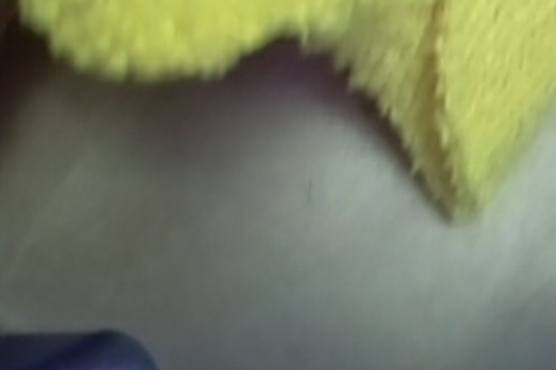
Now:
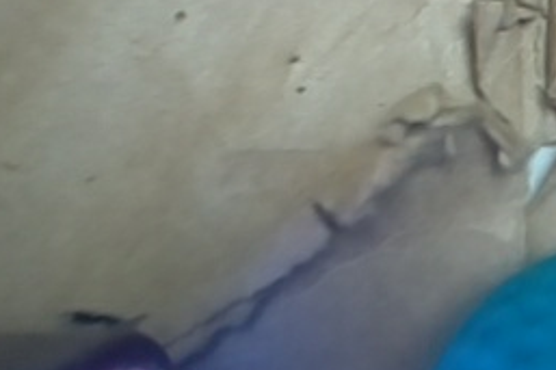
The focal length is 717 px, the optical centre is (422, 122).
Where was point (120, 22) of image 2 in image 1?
[525, 263]
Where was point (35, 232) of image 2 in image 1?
out of view
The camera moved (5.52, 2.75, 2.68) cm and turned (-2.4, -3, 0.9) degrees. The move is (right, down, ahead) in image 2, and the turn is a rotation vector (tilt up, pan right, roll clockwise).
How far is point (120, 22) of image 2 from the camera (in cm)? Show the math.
In image 1: (525, 263)
Lens distortion: small
Corrected for the turn = (525, 263) rotated by (2.4, 3, -0.9) degrees = (565, 231)
Parallax in x = 565 - 120 = 445 px
Pixels from centre = 565 - 422 = 143 px
Depth = (focal length · move right - pixels from centre · move ahead) / parallax = (717 · 5.52 - 143 · 2.68) / 445 = (3957.84 - 383.24) / 445 = 3574.6 / 445 = 8.0 cm
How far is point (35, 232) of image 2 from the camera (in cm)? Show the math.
In image 1: out of view, so can't triangulate
Depth ≈ 7.8 cm
